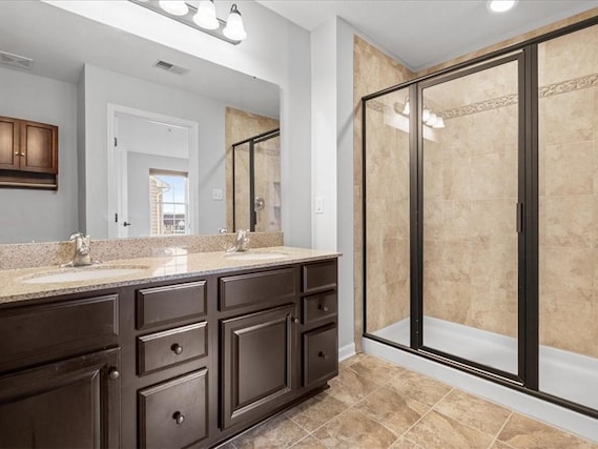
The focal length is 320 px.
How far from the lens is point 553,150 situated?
7.11 ft

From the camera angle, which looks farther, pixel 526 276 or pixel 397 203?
pixel 397 203

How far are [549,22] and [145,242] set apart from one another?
10.4 ft

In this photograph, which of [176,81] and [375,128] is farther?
[375,128]

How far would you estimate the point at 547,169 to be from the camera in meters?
2.16

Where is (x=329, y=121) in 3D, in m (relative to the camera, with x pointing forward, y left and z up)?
(2.38, -0.23, 0.76)

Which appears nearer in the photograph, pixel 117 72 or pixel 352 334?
pixel 117 72

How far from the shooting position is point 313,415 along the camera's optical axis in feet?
5.72

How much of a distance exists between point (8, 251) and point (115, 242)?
15.7 inches

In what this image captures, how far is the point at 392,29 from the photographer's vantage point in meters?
2.51

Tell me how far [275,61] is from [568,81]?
6.65 feet

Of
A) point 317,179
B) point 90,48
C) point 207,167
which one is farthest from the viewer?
point 317,179

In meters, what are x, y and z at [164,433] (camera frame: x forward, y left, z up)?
(1.28, 0.52, -0.81)

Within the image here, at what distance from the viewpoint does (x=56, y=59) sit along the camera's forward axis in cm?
154

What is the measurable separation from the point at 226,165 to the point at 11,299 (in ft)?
4.37

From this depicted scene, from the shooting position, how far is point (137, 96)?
1.77 meters

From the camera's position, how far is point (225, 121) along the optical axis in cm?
211

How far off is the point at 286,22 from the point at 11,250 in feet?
7.14

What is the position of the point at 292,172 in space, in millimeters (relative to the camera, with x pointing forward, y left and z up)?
(2419, 44, 383)

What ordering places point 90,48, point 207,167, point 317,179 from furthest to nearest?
point 317,179 → point 207,167 → point 90,48

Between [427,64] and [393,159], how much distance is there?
3.77 feet

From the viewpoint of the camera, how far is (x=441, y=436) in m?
1.56

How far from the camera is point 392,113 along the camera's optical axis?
8.42 ft
